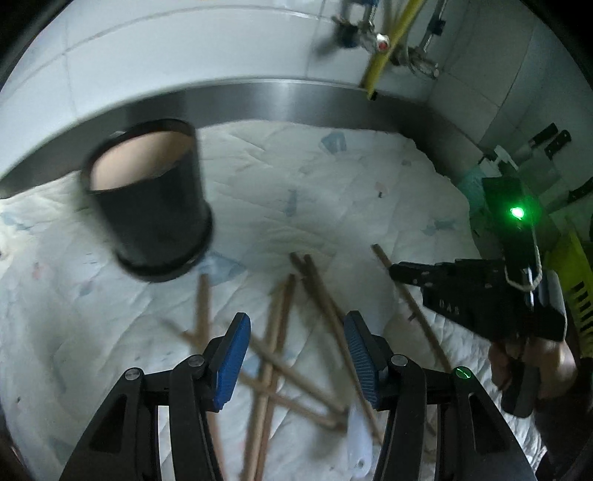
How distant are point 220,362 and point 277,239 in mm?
168

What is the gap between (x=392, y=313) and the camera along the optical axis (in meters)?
0.21

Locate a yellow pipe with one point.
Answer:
(396, 36)

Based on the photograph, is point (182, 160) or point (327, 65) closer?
point (182, 160)

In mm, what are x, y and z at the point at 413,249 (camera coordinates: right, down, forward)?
(147, -10, 262)

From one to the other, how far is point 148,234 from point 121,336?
3.89 inches

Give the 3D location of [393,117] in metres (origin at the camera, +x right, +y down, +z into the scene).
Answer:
(0.191, -0.279, 0.365)

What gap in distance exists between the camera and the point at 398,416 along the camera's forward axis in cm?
5.0

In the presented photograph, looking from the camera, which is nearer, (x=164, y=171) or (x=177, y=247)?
(x=164, y=171)

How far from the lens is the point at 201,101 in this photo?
0.21 meters

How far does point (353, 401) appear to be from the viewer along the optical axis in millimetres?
158

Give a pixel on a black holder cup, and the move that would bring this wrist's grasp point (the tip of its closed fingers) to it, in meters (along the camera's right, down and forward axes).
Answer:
[152,200], offset (-0.091, -0.071, -0.010)

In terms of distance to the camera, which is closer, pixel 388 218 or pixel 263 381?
pixel 263 381

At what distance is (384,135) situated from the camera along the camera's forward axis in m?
0.36

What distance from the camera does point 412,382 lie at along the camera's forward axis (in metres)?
0.06

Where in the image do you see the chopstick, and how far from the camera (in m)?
[382,255], 0.246 m

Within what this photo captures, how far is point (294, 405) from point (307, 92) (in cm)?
37.0

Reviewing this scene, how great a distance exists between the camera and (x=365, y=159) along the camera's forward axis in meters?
0.34

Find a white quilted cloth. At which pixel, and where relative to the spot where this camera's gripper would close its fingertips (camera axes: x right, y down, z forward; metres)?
(297, 207), offset (0.000, -0.092, 0.133)

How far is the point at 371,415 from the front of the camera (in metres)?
0.15

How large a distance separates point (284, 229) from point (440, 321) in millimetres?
205
